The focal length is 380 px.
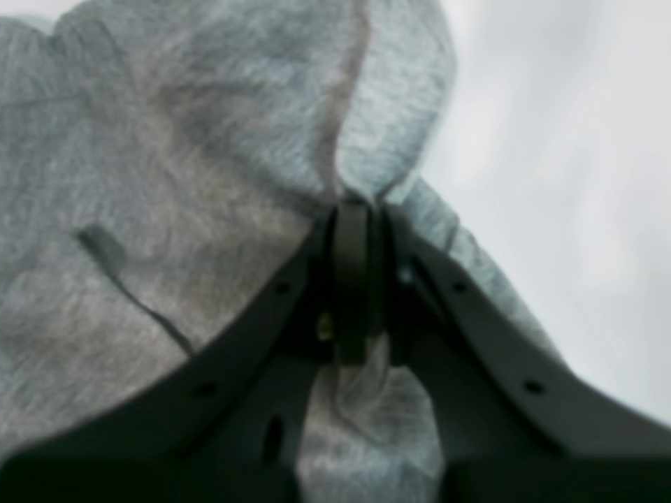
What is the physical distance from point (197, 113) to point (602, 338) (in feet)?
0.499

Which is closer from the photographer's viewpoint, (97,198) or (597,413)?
(597,413)

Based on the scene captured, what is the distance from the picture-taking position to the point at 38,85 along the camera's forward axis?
0.130m

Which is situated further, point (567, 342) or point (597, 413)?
point (567, 342)

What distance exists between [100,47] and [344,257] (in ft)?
0.344

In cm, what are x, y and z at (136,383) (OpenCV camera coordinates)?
(-6.3, 4.2, 12.8)

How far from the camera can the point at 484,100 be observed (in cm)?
13.3

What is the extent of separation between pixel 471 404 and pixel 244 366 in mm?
40

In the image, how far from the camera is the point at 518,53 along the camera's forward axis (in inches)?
5.19

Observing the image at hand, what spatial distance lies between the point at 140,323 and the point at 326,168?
0.252 feet

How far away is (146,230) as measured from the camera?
131mm

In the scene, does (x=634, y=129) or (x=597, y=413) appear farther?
(x=634, y=129)

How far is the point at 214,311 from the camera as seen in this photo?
128 mm

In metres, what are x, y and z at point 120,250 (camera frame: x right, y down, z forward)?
(-0.069, 0.000, 0.132)

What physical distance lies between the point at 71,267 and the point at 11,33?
76 millimetres

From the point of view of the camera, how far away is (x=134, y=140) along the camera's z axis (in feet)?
0.426

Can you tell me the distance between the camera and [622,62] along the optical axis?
0.411ft

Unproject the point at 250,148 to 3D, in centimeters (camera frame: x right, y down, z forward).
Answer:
(-2.6, -3.3, 12.5)

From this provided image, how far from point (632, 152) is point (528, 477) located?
0.434ft

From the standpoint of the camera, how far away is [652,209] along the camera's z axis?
120 millimetres

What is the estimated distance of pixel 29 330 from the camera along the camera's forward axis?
130 mm
